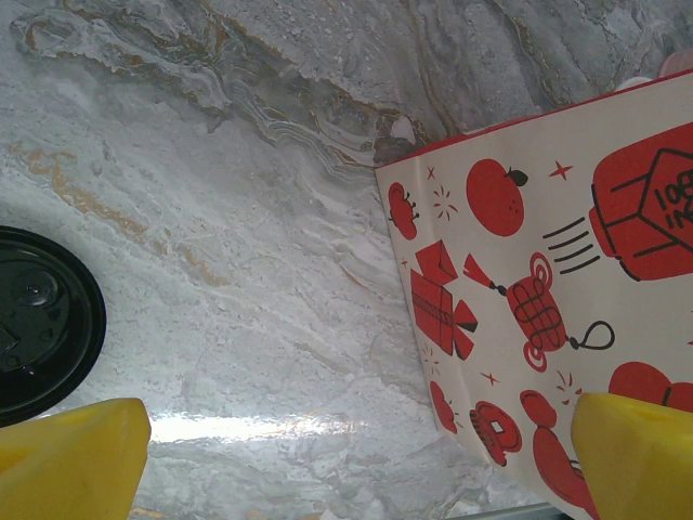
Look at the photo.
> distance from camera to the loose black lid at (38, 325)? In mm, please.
It's about 207 millimeters away.
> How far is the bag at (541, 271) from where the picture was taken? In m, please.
0.191 meters from the camera.
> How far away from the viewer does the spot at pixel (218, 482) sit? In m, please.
It's roughly 0.257 meters from the lens.
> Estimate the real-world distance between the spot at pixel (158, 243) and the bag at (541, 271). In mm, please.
Looks like 200 millimeters.
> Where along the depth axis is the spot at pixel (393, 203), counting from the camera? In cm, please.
It's 28.9 centimeters away.
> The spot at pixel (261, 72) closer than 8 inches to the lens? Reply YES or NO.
NO
